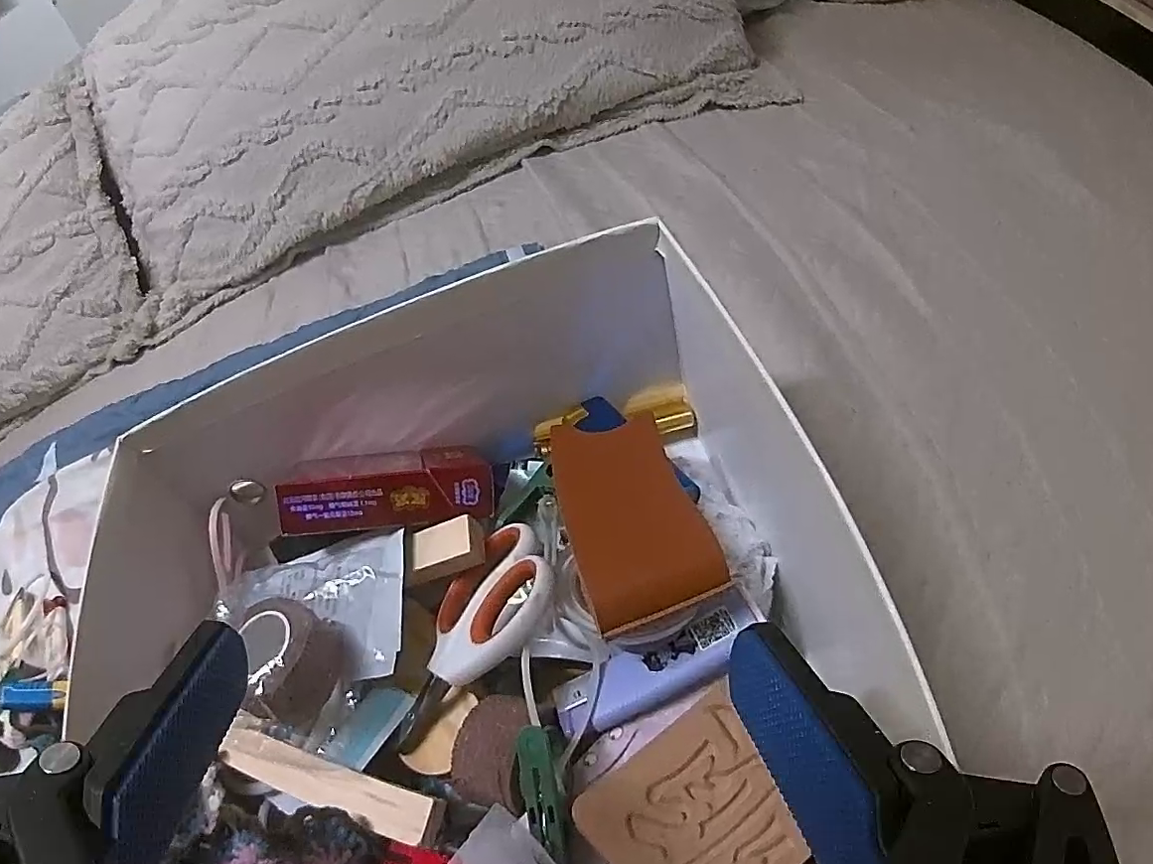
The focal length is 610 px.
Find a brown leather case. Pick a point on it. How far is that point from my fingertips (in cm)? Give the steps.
Where the fingertips would meet: pixel (496, 625), depth ≈ 12.9 cm
Brown leather case: pixel (648, 555), depth ≈ 18.3 cm
Ahead = object depth − fingertip depth = 18.3 − 12.9 = 5.4 cm
Right of the fingertips ≈ 4.7 cm
Down from the fingertips ≈ -0.6 cm
Straight-line distance = √(ahead² + right² + down²) = √(5.4² + 4.7² + (-0.6)²) = 7.2 cm
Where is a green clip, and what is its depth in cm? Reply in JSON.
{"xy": [537, 757], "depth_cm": 17.5}
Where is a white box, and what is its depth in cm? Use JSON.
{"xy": [610, 313], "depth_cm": 24.6}
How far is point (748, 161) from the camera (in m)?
0.403
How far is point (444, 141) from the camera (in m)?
0.474
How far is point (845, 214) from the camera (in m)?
0.342
